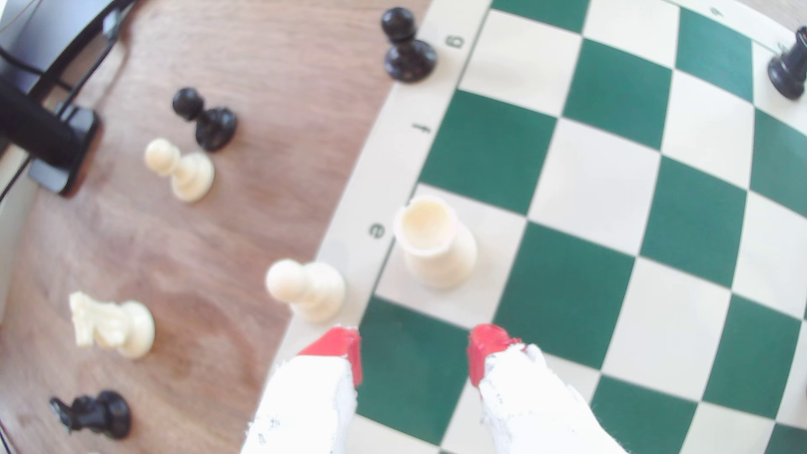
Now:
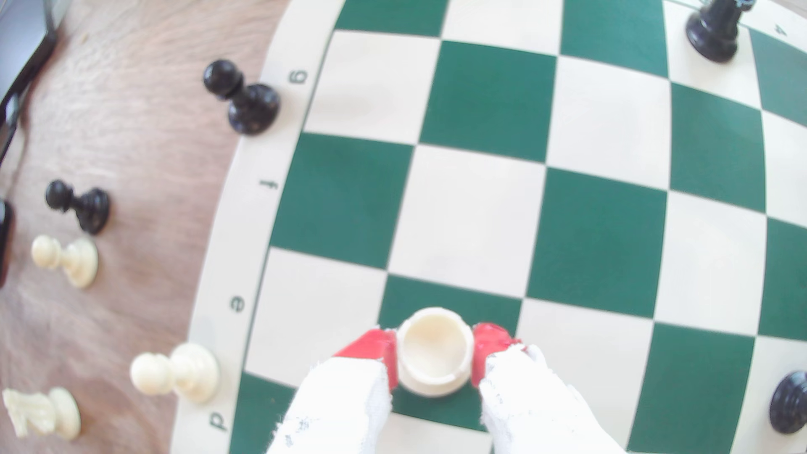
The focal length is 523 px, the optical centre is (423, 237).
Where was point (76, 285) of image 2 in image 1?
[181, 198]
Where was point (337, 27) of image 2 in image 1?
[492, 6]
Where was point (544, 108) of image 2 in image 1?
[661, 108]
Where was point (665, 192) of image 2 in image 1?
[745, 191]
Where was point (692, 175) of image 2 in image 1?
[766, 183]
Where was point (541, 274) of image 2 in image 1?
[651, 239]
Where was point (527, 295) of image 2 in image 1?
[640, 255]
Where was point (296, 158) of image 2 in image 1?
[450, 110]
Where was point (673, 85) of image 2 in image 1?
[757, 110]
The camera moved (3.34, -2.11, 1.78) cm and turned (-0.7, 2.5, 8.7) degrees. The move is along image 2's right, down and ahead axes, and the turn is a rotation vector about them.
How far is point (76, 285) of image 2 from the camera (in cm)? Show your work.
Match in image 1: (181, 198)
Lens distortion: too large to triangulate
Estimated depth ≈ 15.3 cm
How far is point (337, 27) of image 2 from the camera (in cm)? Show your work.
Match in image 1: (492, 6)
Lens distortion: too large to triangulate
Estimated depth ≈ 16.1 cm
